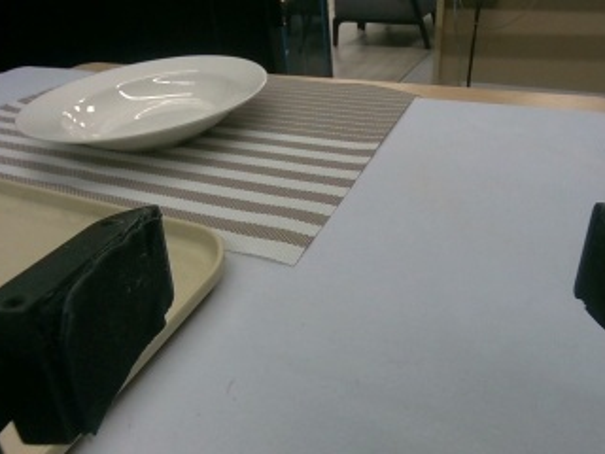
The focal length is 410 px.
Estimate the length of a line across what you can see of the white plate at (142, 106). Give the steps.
True size: about 19.6 cm
Opposite edges: (21, 131), (266, 82)
Size in pixels = sqrt((266 - 21)^2 + (131 - 82)^2) = 250 px
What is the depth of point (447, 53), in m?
1.410
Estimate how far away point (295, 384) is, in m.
0.167
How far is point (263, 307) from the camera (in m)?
0.202
